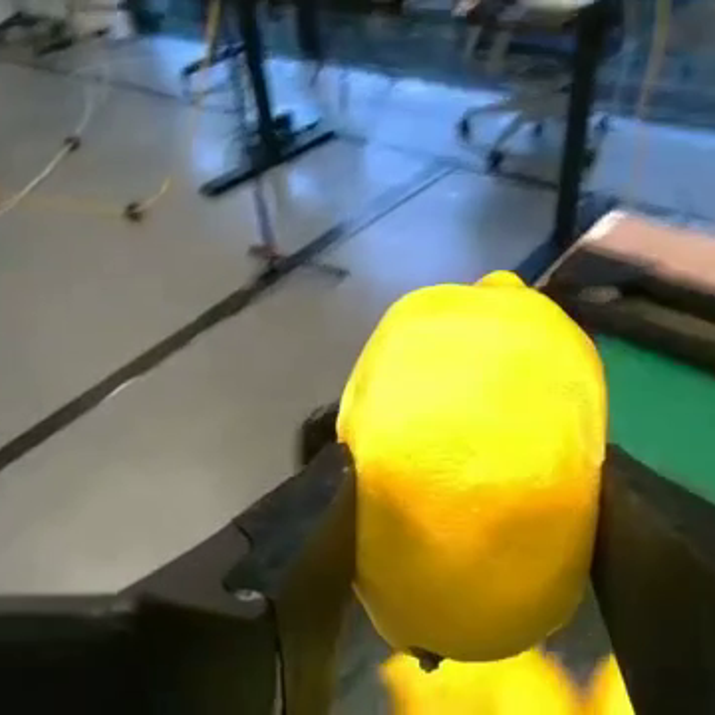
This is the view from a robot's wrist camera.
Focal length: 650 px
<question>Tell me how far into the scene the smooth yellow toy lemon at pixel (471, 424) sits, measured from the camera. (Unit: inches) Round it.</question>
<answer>4 inches</answer>
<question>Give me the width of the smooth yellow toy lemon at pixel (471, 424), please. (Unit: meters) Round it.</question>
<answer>0.04 meters</answer>
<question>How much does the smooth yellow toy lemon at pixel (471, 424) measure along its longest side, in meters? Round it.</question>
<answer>0.06 meters</answer>
